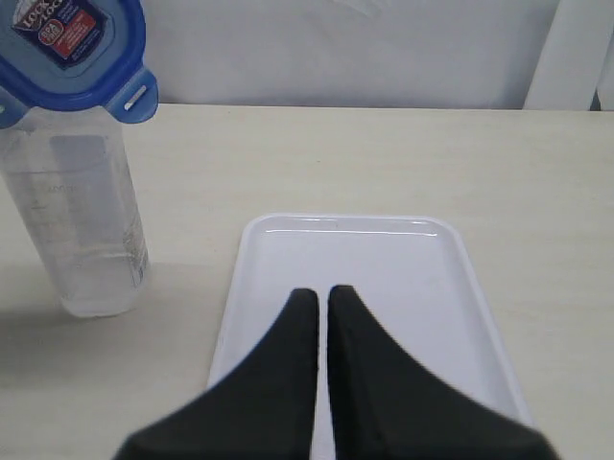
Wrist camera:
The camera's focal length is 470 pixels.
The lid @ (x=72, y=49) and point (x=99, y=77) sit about 1.8 cm from each other.
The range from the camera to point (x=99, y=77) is 24.9 cm.
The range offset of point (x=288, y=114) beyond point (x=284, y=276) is 27.3 cm.
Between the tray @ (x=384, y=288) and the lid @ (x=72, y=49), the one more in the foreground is the lid.
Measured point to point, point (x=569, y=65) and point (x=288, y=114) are 39.0 cm apart.
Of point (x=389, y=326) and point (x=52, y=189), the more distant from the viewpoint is point (x=389, y=326).
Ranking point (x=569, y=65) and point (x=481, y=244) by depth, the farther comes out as point (x=569, y=65).
